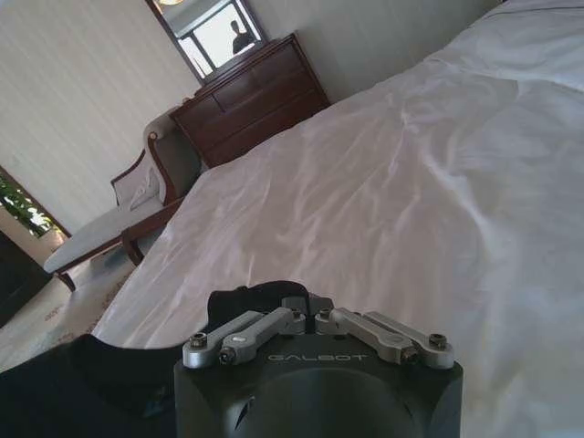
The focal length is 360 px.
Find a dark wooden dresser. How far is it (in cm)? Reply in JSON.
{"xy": [270, 91], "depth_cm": 261.9}
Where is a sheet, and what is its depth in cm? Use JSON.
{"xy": [422, 204], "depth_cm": 54.7}
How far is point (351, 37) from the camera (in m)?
2.801
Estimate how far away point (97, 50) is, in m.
2.943
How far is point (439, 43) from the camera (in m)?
2.766
